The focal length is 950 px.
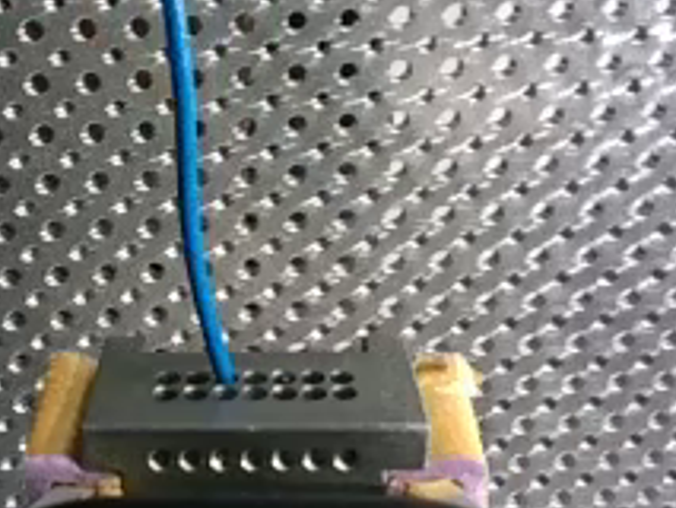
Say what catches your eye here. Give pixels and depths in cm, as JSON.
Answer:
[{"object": "connector", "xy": [252, 401], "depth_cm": 11.6}, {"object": "tabletop", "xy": [645, 163], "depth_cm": 40.0}]

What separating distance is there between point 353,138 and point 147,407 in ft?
0.901

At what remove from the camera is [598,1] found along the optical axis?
1.218 ft

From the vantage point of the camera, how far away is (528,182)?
395 millimetres

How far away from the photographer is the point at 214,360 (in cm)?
11.9

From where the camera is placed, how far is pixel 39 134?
1.211 ft

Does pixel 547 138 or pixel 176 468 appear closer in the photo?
pixel 176 468

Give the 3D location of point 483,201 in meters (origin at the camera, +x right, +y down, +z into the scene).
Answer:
(0.059, -0.021, 0.395)

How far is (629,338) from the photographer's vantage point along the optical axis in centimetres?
43.0

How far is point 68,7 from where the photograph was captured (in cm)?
35.0

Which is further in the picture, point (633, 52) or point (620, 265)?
point (620, 265)

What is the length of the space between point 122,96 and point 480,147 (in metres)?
0.143

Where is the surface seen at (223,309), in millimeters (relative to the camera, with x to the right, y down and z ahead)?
(-48, 24, 401)

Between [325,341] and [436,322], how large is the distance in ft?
0.157

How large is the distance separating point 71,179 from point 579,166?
20.3 cm

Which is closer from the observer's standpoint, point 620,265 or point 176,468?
point 176,468

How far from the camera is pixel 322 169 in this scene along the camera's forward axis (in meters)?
0.383

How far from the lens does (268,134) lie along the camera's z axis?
376 millimetres
